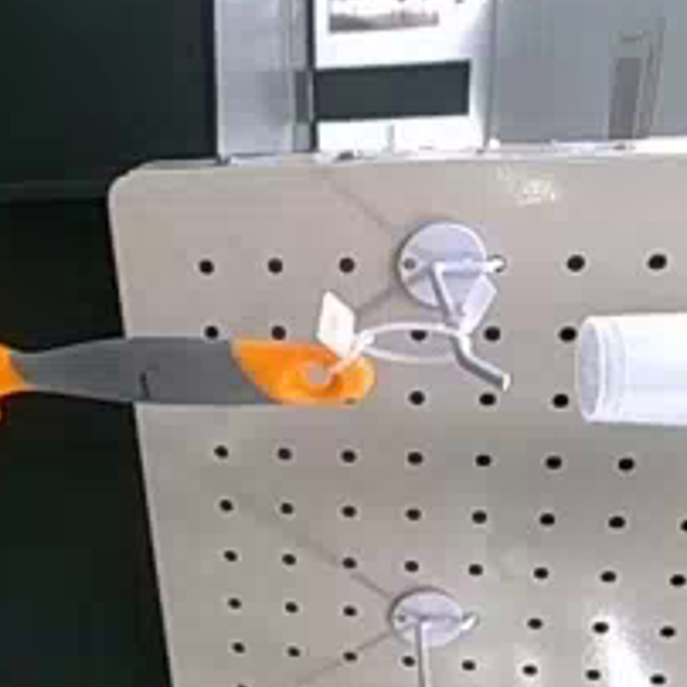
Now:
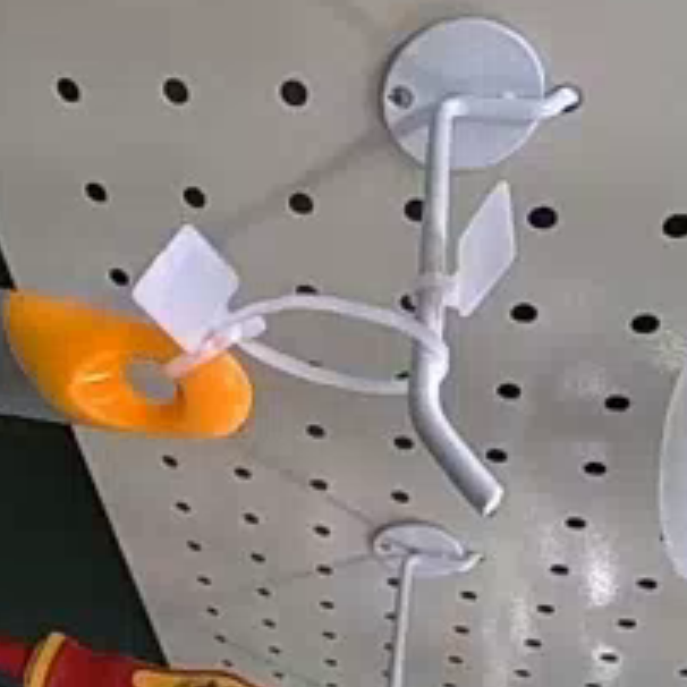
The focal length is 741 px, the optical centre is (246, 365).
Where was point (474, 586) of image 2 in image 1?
[472, 653]
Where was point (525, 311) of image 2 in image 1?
[487, 398]
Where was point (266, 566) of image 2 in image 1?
[301, 660]
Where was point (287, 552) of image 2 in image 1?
[319, 641]
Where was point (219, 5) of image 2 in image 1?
[307, 217]
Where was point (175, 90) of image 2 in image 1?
[274, 264]
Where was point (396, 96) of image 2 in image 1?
[406, 263]
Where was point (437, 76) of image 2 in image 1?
[429, 251]
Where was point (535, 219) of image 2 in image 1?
[488, 334]
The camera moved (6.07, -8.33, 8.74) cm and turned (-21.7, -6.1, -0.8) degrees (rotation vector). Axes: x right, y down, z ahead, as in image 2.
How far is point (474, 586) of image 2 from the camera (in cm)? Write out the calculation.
In image 1: (472, 653)
Lens distortion: small
With the camera's turn undone = (472, 653) rotated by (21.7, 6.1, 0.8) degrees = (541, 367)
Disparity in y = 367 − 586 = -219 px
Pixels from centre = 367 − 365 = 2 px
Depth = (focal length × move down − pixels from centre × move ahead) ÷ disparity = (741 × (-8.33) − 2 × 8.74) ÷ (-219) = (-6172.53 − 17.48) ÷ (-219) = -6190.01 ÷ (-219) = 28.3 cm
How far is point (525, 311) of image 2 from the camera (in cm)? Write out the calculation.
In image 1: (487, 398)
Lens distortion: small
With the camera's turn undone = (487, 398) rotated by (21.7, 6.1, 0.8) degrees = (597, 107)
Disparity in y = 107 − 311 = -204 px
Pixels from centre = 107 − 365 = -258 px
Depth = (focal length × move down − pixels from centre × move ahead) ÷ disparity = (741 × (-8.33) − (-258) × 8.74) ÷ (-204) = (-6172.53 − (-2254.92)) ÷ (-204) = -3917.61 ÷ (-204) = 19.2 cm
